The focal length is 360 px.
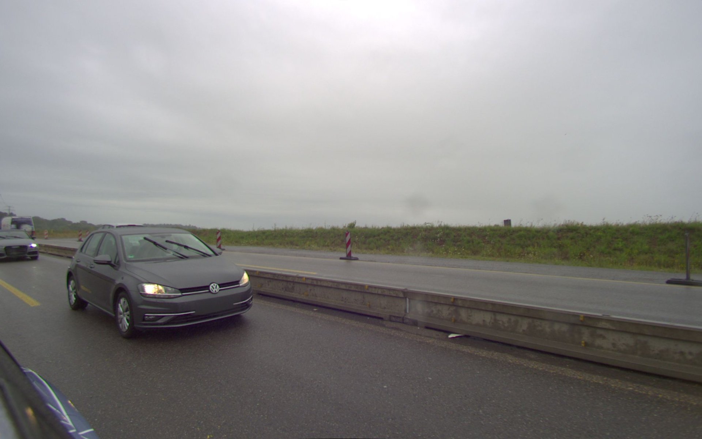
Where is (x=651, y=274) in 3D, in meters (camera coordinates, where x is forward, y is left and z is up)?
(10.67, -8.95, -1.60)

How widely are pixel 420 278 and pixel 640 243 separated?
12397 millimetres

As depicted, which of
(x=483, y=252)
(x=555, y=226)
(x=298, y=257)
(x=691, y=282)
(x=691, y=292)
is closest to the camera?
(x=691, y=292)

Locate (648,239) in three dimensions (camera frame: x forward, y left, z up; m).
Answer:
(15.95, -13.26, -0.90)

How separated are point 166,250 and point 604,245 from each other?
59.0 feet

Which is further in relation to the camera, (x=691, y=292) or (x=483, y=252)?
(x=483, y=252)

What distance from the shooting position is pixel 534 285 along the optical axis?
8591mm

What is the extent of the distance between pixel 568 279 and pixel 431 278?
343cm

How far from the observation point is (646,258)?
48.6 ft

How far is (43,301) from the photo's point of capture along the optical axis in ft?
24.1

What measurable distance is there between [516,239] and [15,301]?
2010 cm

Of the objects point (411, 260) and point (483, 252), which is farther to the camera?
point (483, 252)

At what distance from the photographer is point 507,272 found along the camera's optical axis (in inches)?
442

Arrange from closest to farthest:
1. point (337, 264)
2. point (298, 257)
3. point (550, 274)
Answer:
point (550, 274) < point (337, 264) < point (298, 257)

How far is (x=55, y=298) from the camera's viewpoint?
303 inches

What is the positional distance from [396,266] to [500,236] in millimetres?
10082

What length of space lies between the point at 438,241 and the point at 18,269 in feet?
65.3

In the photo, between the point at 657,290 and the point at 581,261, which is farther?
the point at 581,261

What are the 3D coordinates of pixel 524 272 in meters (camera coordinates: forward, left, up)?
(11.26, -5.53, -1.62)

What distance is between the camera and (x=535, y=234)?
19425 millimetres

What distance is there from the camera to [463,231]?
22332 mm

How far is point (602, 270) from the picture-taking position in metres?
11.7

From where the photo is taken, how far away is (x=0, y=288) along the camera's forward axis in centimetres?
929
